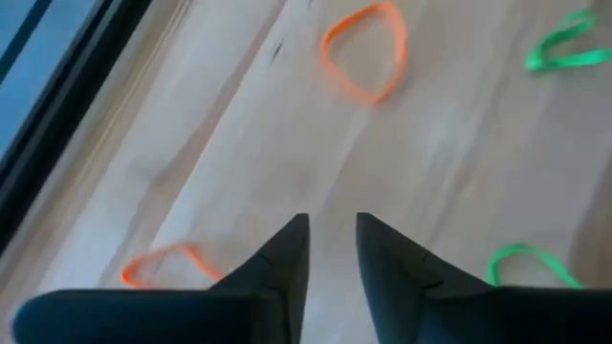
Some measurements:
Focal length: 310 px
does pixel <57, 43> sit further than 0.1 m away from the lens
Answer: yes
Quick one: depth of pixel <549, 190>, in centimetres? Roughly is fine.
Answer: 18 cm
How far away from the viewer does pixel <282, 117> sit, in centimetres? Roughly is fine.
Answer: 20 cm
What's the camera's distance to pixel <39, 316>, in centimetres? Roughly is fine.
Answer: 3 cm
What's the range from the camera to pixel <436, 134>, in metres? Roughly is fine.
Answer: 0.19 m
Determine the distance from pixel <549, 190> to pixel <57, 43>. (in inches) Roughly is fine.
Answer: 13 in
